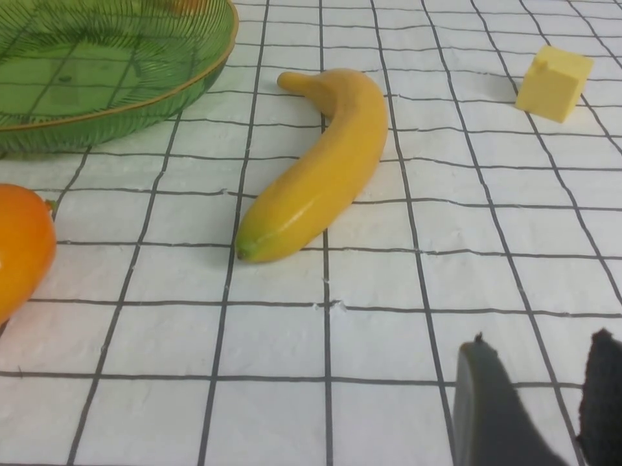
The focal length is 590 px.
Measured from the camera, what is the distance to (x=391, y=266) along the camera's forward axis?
0.300 metres

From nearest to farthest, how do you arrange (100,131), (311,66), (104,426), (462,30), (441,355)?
1. (104,426)
2. (441,355)
3. (100,131)
4. (311,66)
5. (462,30)

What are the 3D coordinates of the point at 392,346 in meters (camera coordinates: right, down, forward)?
(0.036, 0.051, 0.262)

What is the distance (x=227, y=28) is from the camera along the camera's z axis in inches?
17.15

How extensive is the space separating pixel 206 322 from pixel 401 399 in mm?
94

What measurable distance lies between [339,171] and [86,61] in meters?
0.256

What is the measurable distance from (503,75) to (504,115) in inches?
2.36

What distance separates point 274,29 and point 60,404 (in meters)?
0.370

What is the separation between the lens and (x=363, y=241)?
313mm

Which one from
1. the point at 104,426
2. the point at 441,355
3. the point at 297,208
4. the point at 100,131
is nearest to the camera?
the point at 104,426

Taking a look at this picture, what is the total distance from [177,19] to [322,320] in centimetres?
33.3

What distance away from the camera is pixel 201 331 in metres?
0.266

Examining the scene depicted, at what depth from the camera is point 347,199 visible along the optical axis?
31.6cm

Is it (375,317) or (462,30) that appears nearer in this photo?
(375,317)

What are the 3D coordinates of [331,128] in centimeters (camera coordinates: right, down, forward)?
(1.2, -6.1, 34.1)

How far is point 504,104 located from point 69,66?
1.063ft

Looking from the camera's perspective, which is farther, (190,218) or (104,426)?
(190,218)

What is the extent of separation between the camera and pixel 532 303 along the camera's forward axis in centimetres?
28.4

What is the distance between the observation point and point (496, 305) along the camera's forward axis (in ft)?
0.927

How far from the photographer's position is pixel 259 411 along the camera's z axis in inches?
9.30

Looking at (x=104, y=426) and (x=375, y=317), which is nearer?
(x=104, y=426)

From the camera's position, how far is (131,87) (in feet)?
1.401

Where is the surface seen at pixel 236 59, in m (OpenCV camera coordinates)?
(-0.059, -0.137, 0.466)
